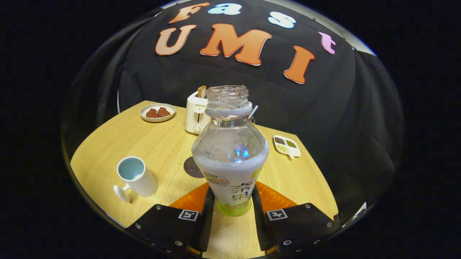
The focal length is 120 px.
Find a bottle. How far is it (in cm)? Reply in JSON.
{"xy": [230, 150], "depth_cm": 7.4}
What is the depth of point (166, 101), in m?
0.699
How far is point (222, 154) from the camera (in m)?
0.074
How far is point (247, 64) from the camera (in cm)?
53.6
